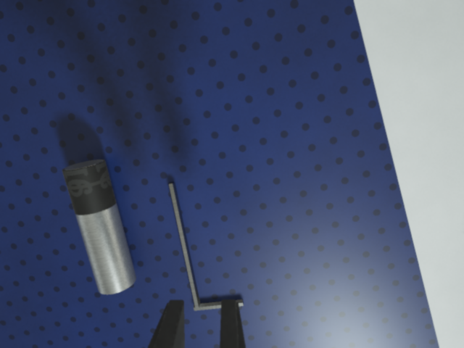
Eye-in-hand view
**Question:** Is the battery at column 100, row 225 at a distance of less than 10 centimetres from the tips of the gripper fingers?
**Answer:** Yes.

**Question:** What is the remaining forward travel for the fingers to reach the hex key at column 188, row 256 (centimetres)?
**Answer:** 5.3 centimetres.

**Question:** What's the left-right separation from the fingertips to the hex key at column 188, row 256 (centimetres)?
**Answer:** 1.2 centimetres left.

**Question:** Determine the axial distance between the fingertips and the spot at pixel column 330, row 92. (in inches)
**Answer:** 1.5 inches.

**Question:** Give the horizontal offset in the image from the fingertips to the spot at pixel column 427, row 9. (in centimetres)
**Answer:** 10.3 centimetres right.

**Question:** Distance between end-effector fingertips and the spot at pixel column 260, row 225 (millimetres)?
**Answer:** 65 millimetres.

